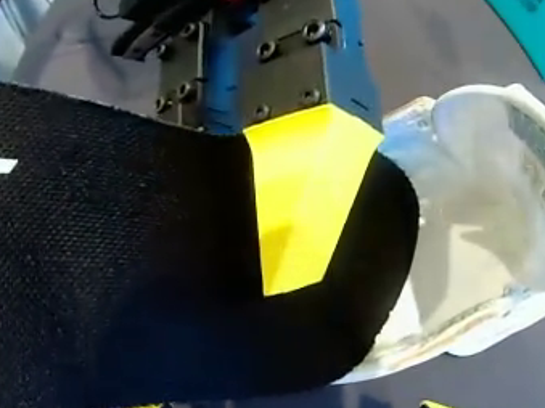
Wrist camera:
> How much farther into the scene does the surface at column 312, row 394 lie than the surface at column 253, row 224?
Estimated 110 mm.
> Where along the depth axis is the surface at column 232, row 156, counting from the camera?
Roughly 68 mm from the viewpoint.
> Camera-to-surface at column 217, row 171 range?
Somewhere near 66 mm.
> What's the straight distance from the surface at column 184, row 58 over to the surface at column 232, row 156?
Just about 43 mm.
> Quick one: depth of the surface at column 171, row 47?
95 mm.
> what is distance of the surface at column 184, row 58 to the camera
Looks like 89 mm.
